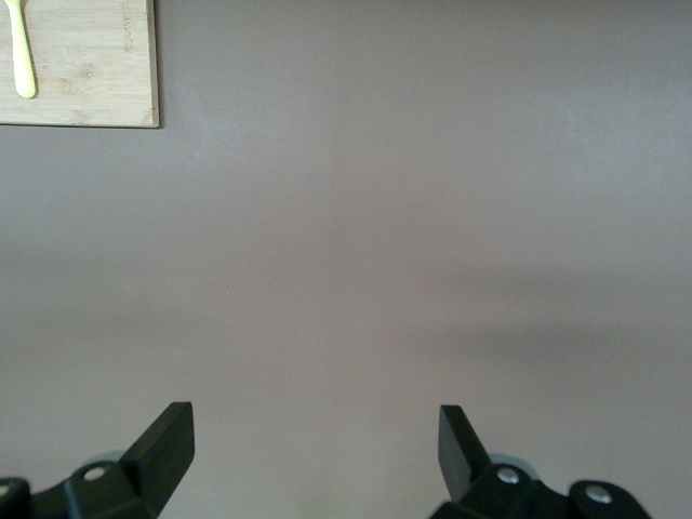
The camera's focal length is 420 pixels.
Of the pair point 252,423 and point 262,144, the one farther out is point 252,423.
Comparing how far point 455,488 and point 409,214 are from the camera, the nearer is point 455,488.
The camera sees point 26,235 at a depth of 58 centimetres.
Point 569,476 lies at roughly 61 centimetres from the camera.
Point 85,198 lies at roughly 57 centimetres from the camera.
